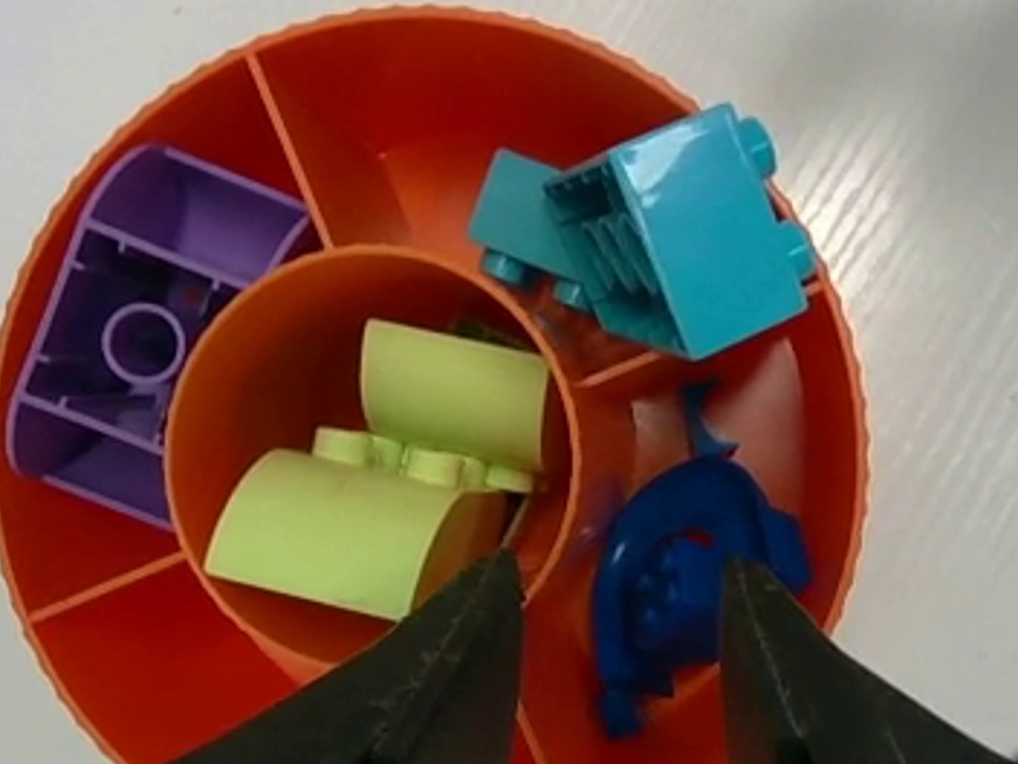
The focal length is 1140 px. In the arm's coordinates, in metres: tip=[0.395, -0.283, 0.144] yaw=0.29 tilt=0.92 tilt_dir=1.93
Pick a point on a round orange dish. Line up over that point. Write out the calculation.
Round orange dish: at (374, 111)
Spot straight below the gripper: (664, 553)
Gap right in the picture: about -0.052 m
Gap up in the picture: about 0.085 m
Picture right, in the arm's axes = (cos(yaw), sin(yaw)) = (cos(0.29), sin(0.29)) = (0.958, 0.286)
Picture up, in the arm's axes = (-sin(yaw), cos(yaw)) = (-0.286, 0.958)
Move = gap right * picture right + gap up * picture up = -0.052 * (0.958, 0.286) + 0.085 * (-0.286, 0.958) = (-0.074, 0.067) m
New position = tip + move = (0.395, -0.283) + (-0.074, 0.067) = (0.321, -0.216) m
Length of the move = sqrt((-0.074)^2 + 0.067^2) = 0.100 m
Lined up before the move (within 0.02 m)? 0.100 >= 0.02, so no
